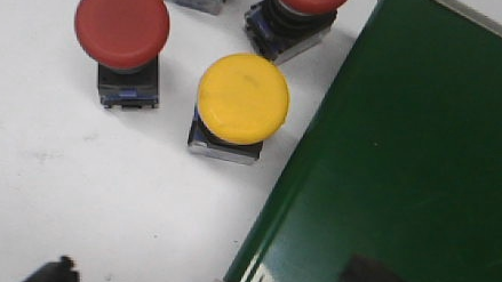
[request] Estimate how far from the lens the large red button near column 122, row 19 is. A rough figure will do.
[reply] 0.23 m
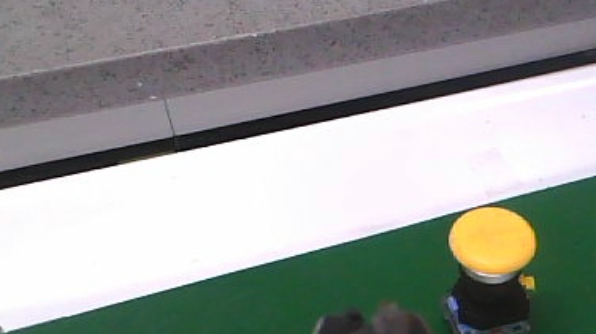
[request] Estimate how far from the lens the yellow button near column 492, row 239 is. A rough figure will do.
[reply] 0.34 m
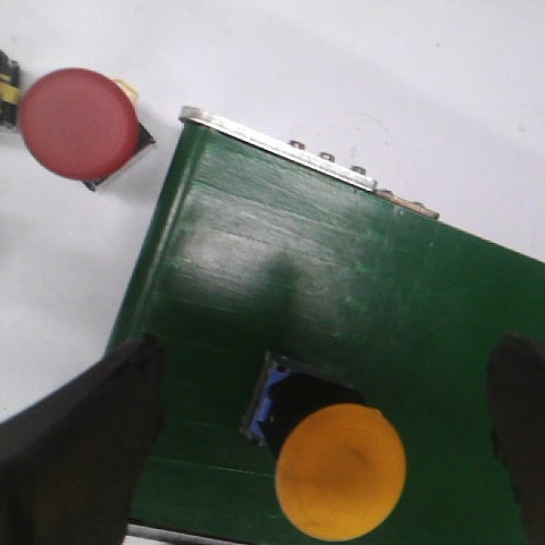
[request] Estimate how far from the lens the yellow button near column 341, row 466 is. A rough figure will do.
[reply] 0.15 m
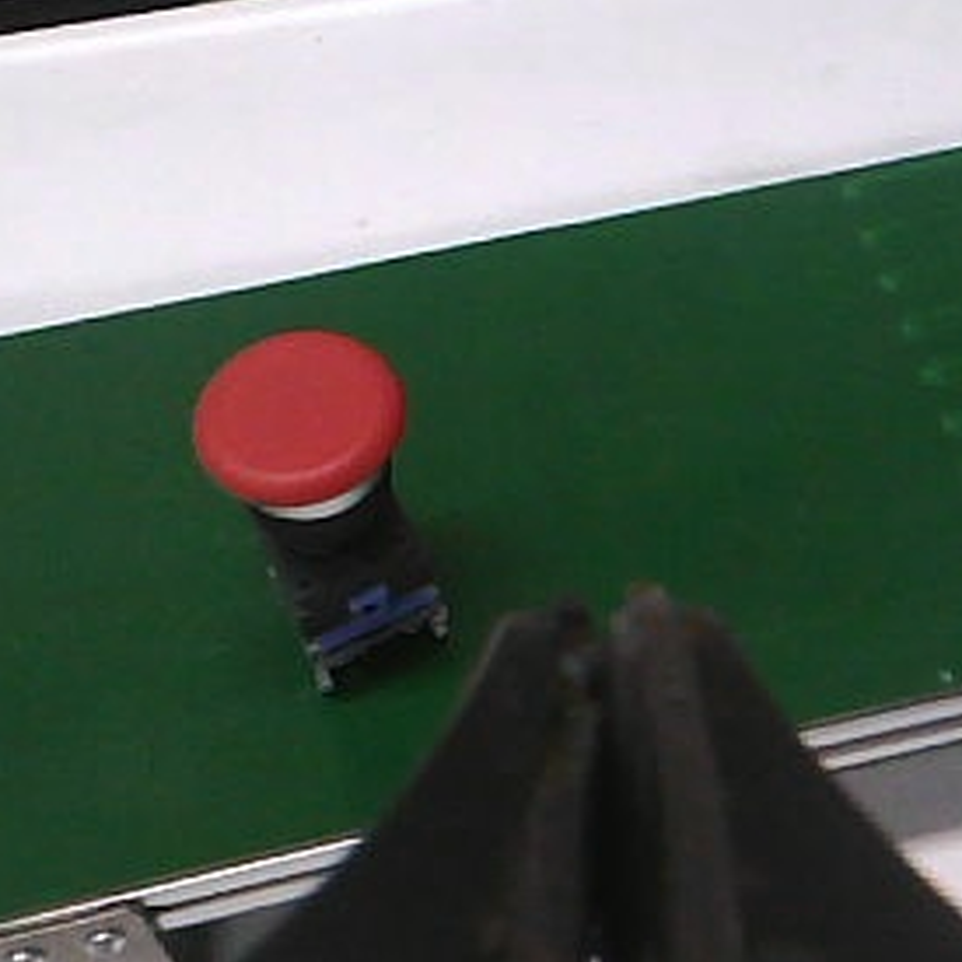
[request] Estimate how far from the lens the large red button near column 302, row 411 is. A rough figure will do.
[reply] 0.31 m
